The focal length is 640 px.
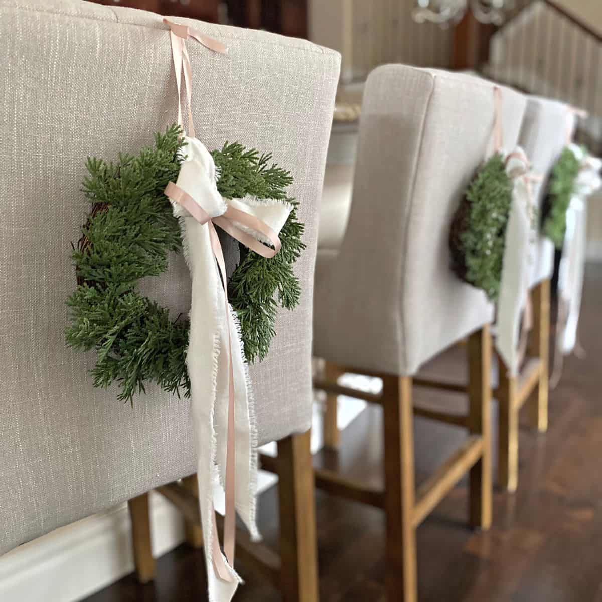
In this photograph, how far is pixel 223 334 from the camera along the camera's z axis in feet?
1.83

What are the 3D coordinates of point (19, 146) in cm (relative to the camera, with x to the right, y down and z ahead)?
(-22, -12, 50)

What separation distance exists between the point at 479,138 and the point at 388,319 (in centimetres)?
33

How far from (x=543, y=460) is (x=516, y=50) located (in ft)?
14.7

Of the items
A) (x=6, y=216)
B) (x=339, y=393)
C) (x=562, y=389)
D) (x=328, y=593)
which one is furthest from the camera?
(x=562, y=389)

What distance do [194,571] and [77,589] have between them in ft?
0.73

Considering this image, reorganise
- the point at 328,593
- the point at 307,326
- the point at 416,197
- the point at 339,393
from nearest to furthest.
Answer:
the point at 307,326
the point at 416,197
the point at 328,593
the point at 339,393

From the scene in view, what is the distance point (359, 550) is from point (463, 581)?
218 millimetres

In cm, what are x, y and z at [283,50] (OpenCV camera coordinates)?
(-2, -25, 63)

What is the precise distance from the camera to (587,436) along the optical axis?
1.87 meters

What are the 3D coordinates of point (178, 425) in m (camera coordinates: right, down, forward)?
(-0.13, 0.13, 0.67)

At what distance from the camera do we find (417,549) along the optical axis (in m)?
1.36

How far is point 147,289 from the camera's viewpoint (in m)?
0.60

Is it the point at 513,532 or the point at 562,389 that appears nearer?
the point at 513,532

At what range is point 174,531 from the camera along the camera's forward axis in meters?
1.36

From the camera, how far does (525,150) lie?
140 cm

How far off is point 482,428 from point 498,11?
14.5ft

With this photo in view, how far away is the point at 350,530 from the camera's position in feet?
4.67

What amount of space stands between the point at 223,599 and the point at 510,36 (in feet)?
18.4

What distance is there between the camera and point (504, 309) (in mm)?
1166

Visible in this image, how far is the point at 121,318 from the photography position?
20.9 inches

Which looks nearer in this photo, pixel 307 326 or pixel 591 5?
pixel 307 326

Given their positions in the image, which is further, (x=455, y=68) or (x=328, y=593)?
(x=455, y=68)
